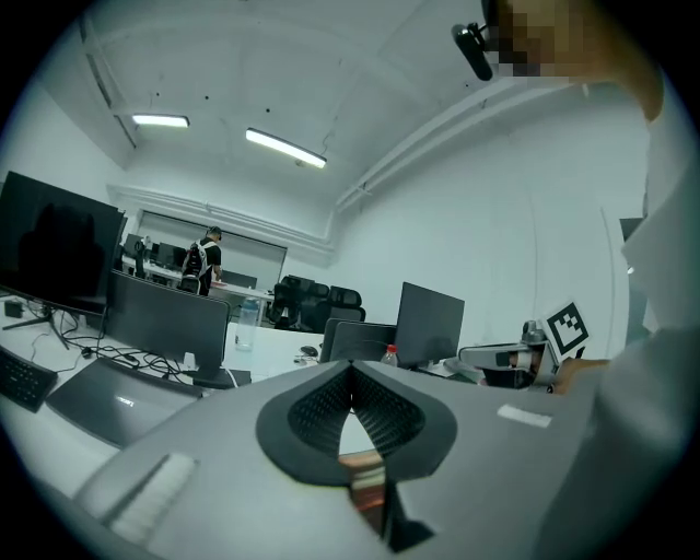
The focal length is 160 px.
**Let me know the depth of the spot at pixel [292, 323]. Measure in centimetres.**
About 263.1 centimetres

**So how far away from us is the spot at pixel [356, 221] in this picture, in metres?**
About 3.154 metres

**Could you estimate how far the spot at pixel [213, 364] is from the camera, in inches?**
About 16.8 inches

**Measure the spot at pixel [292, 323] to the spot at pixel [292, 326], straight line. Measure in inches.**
About 3.0 inches

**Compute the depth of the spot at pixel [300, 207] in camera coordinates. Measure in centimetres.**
About 329.9 centimetres

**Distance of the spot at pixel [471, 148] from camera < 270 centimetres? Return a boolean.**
True

